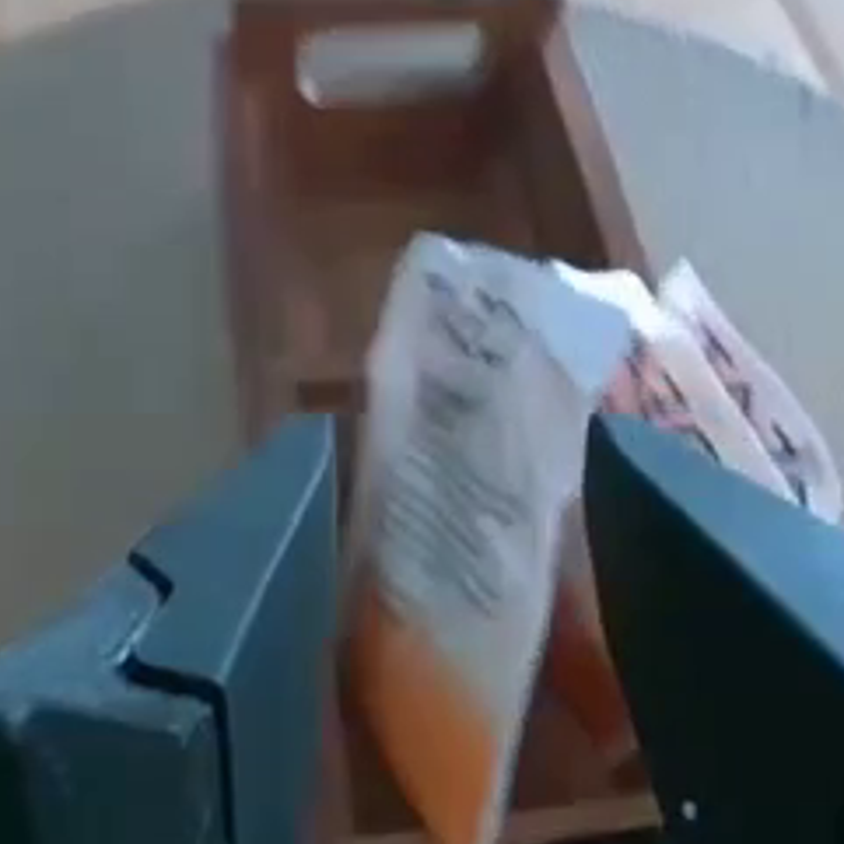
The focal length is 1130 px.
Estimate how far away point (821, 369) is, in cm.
26.6
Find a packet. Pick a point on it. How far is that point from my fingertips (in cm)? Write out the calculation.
Where the fingertips would meet: pixel (482, 454), depth ≈ 10.9 cm
Packet: pixel (502, 344), depth ≈ 15.9 cm
Forward = object depth − fingertip depth = 15.9 − 10.9 = 5.0 cm
Right of the fingertips ≈ 0.8 cm
Down from the fingertips ≈ -0.7 cm
Straight-line distance = √(forward² + right² + down²) = √(5.0² + 0.8² + (-0.7)²) = 5.1 cm
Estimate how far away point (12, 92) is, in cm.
29.1
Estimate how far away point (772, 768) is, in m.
0.068
